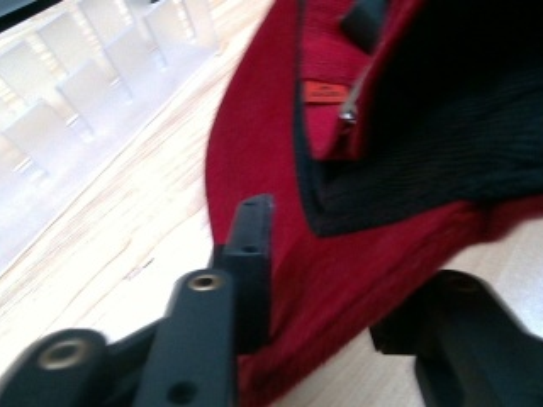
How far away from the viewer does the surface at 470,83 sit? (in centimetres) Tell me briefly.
Its depth is about 9.2 centimetres.
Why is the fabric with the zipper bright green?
It isn't green; it's red.
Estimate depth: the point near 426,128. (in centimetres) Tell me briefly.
That's 7.9 centimetres.
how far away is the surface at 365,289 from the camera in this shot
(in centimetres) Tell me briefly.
7.1 centimetres, roughly.
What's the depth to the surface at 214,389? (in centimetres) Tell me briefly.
4.9 centimetres from the camera.
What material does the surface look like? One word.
Wood
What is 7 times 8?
It's 56.
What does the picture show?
Black gripper fingers are around a red fabric item with black trim and a zipper, above a light wooden surface with a clear plastic rack or tray in the corner.
